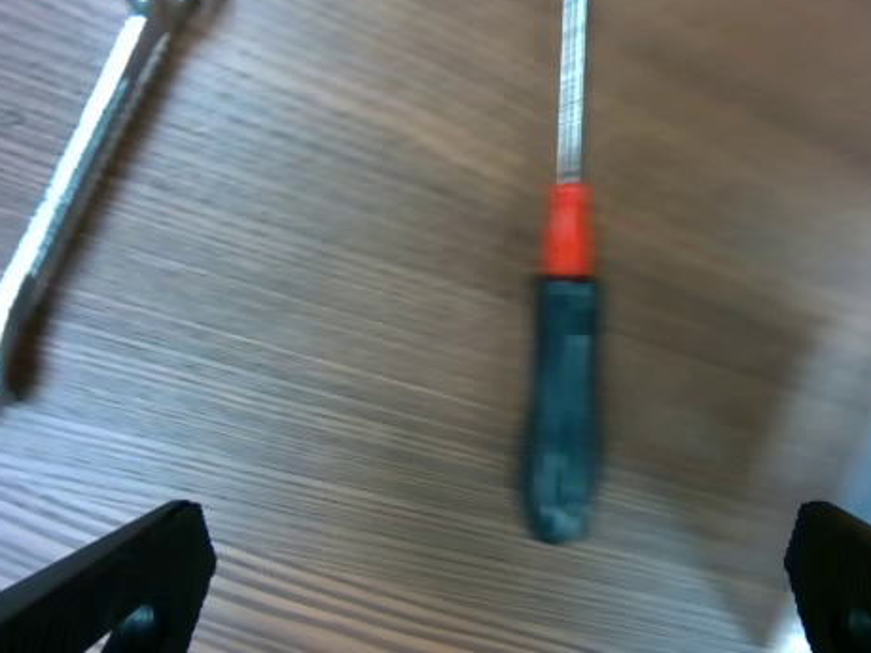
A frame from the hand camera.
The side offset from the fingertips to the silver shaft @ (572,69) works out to 2 centimetres to the right.
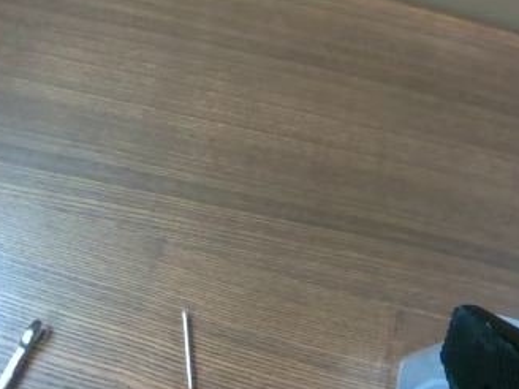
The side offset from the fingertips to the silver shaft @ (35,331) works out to 11 centimetres to the left.
